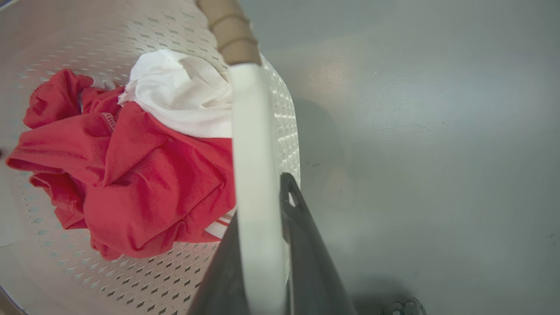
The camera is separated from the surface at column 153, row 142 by 7.0 inches.
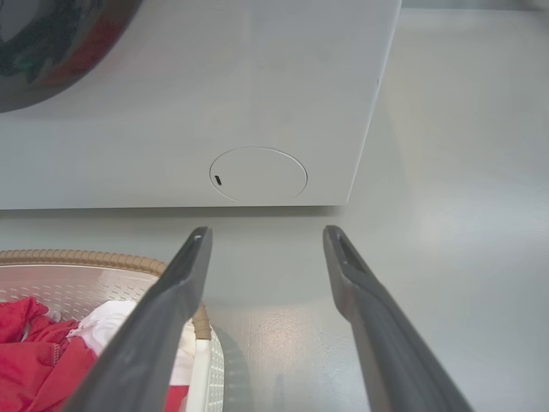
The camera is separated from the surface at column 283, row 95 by 9.5 inches.
